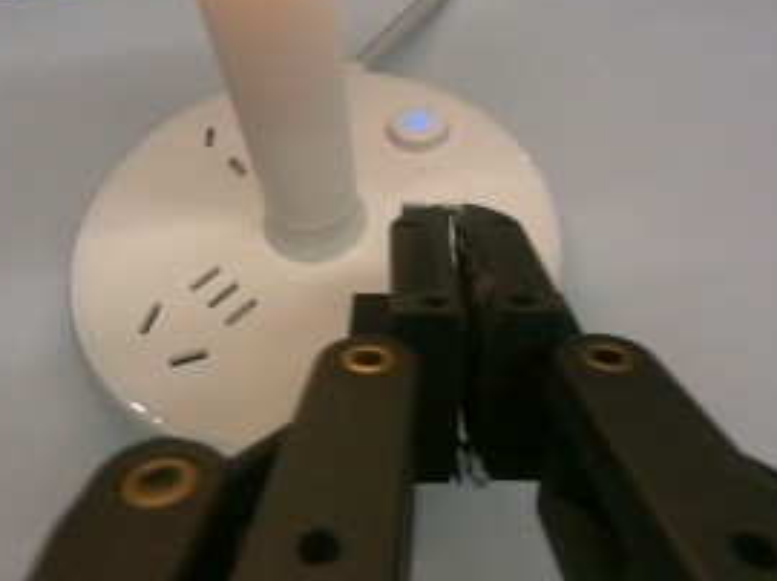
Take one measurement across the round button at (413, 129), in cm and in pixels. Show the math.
Real size ≈ 1.5 cm
Edge pixels: (389, 129), (447, 129)
Apparent size = 447 - 389 = 58 px
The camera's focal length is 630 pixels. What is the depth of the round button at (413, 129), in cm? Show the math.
Distance from the camera = focal length * real size / apparent size = 630 * 1.5 / 58 = 16.3 cm
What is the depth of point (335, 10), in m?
0.106
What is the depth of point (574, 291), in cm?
17.1
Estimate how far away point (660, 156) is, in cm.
20.0
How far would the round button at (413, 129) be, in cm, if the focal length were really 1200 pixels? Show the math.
Distance from the camera = focal length * real size / apparent size = 1200 * 1.5 / 58 = 31.0 cm
